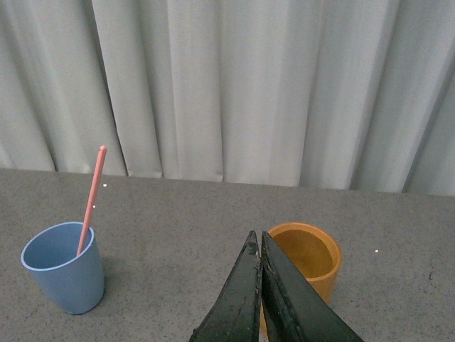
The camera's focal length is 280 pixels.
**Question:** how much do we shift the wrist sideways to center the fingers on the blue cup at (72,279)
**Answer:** Best guess: 0.193 m to the left.

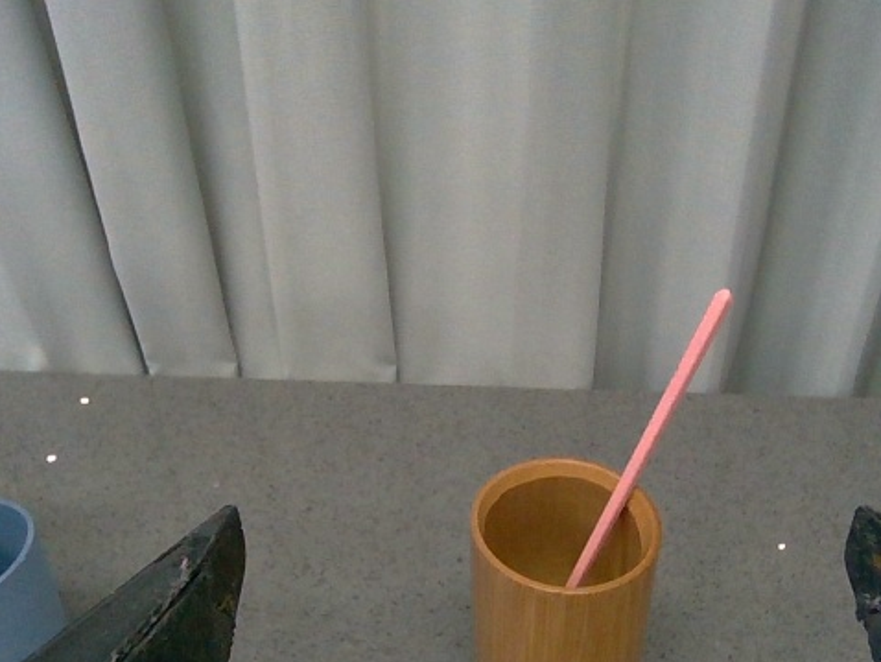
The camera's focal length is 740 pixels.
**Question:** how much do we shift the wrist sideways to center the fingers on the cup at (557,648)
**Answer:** Best guess: 0.027 m to the right.

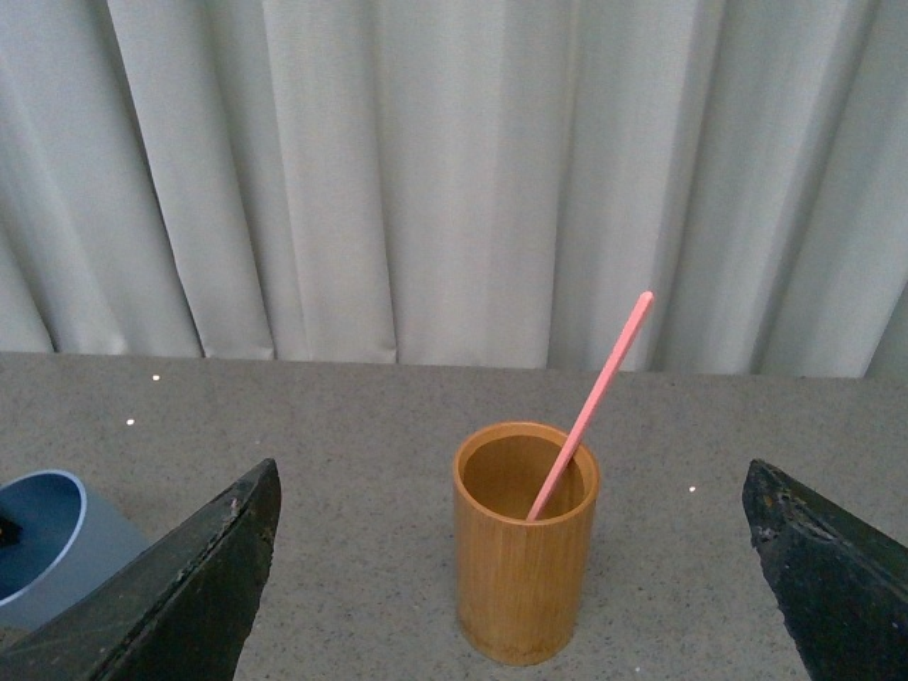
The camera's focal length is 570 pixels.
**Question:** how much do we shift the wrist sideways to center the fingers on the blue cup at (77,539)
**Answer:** Best guess: 0.224 m to the left.

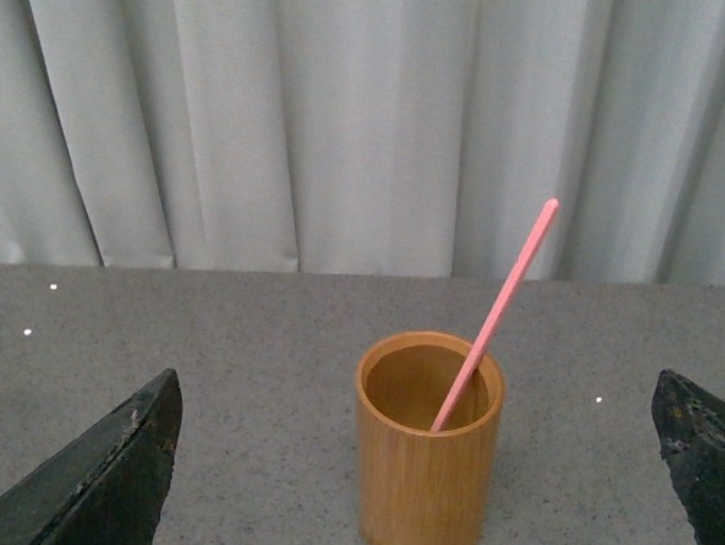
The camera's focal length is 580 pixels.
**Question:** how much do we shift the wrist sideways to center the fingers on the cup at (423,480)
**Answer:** Best guess: 0.026 m to the right.

